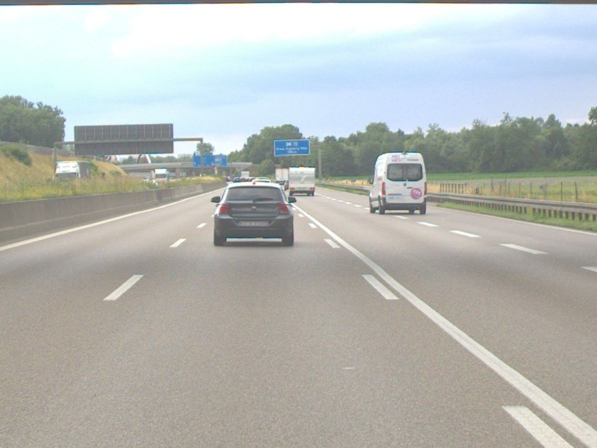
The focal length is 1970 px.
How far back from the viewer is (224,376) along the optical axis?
49.0 feet

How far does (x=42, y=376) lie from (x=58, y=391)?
3.27 feet

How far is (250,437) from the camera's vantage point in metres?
11.4

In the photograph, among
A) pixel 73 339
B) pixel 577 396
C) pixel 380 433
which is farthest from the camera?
pixel 73 339

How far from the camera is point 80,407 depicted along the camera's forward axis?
1288 cm

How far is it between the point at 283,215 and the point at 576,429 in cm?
2988

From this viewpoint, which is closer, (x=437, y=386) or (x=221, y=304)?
(x=437, y=386)

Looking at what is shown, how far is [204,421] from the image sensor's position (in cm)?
1208

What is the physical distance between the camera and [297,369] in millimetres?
15534

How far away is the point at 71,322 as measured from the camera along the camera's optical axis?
2034 centimetres

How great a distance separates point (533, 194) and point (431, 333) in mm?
59003

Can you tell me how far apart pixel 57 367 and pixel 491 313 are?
24.6 feet

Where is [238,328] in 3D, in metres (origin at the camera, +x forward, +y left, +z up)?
(19.54, 0.60, -1.03)

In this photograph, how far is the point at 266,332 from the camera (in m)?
19.2

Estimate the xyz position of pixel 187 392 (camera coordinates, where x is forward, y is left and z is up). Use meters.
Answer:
(13.85, 0.78, -1.17)

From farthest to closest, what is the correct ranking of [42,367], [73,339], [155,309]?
[155,309]
[73,339]
[42,367]

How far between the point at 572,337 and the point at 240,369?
172 inches

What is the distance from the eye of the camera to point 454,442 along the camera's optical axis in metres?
11.2

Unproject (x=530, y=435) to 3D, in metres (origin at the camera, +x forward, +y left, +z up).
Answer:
(11.48, -1.35, -1.22)

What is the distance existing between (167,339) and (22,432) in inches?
273

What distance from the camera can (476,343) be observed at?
17844 mm

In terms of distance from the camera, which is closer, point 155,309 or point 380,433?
point 380,433

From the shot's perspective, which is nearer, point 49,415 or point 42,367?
point 49,415
